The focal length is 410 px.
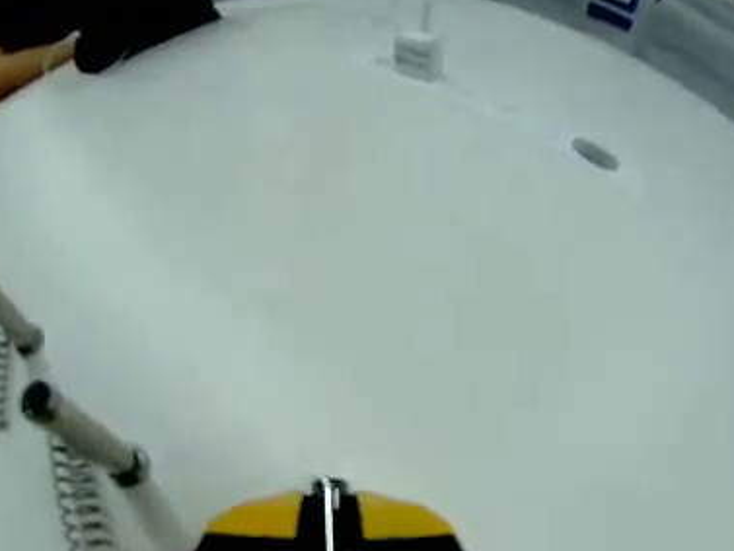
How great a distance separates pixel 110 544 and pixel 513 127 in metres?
0.342

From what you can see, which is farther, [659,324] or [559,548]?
[659,324]

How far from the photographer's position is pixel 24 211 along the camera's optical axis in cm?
20.6

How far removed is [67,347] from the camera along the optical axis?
14.4 centimetres

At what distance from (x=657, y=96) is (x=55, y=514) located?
2.367ft

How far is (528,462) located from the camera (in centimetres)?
12.7

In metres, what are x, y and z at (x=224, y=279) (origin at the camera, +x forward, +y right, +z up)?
(0.174, -0.063, -0.001)

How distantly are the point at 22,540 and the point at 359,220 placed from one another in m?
0.210

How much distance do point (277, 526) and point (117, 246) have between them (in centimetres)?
17.0

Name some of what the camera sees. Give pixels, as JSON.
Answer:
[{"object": "person", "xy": [73, 6]}, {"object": "thin metal pin", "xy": [326, 526]}]

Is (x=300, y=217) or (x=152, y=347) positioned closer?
(x=152, y=347)

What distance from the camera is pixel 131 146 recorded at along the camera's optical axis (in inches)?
9.90

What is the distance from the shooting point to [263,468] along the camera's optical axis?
12.2cm

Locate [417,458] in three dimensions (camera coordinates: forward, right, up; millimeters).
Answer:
(128, 18, -61)

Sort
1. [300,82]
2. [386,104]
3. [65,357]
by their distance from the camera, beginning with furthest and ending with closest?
[300,82], [386,104], [65,357]

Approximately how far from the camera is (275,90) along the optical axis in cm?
30.8

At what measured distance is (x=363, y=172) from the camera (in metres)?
0.231

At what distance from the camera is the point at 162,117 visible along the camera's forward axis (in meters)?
0.280
